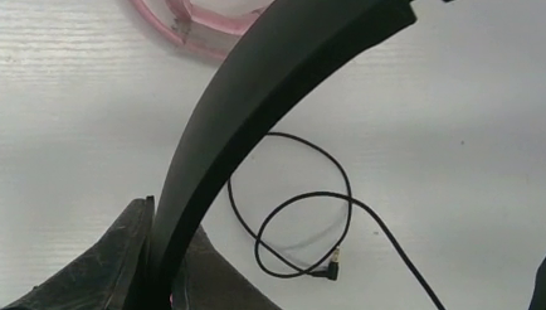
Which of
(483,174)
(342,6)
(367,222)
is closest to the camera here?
(342,6)

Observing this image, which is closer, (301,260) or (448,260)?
(301,260)

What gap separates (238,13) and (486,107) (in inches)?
8.60

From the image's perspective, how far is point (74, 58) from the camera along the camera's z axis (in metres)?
0.342

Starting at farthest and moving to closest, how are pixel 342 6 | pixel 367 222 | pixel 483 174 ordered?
pixel 483 174, pixel 367 222, pixel 342 6

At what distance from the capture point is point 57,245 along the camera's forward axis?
13.77 inches

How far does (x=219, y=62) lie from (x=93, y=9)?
0.303ft

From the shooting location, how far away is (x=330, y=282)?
43.0 centimetres

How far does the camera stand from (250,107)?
3.05 inches

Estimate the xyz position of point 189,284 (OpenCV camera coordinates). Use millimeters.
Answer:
(-14, 21, 87)

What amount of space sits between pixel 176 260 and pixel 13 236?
0.291m

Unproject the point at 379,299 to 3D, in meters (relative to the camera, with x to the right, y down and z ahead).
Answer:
(0.081, 0.113, 0.448)

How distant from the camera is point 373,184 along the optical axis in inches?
17.12

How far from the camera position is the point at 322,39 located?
0.238 feet

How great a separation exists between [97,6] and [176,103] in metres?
0.083

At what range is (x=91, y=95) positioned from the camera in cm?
34.8

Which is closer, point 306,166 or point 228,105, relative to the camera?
point 228,105

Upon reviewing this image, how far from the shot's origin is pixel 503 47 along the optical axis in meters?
0.466

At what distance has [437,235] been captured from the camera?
1.515ft

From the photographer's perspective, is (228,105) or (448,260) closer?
(228,105)

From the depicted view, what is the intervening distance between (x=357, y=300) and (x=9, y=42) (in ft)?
1.045

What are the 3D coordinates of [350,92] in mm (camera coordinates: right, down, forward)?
(55, -46, 420)

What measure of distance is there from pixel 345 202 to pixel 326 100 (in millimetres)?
79
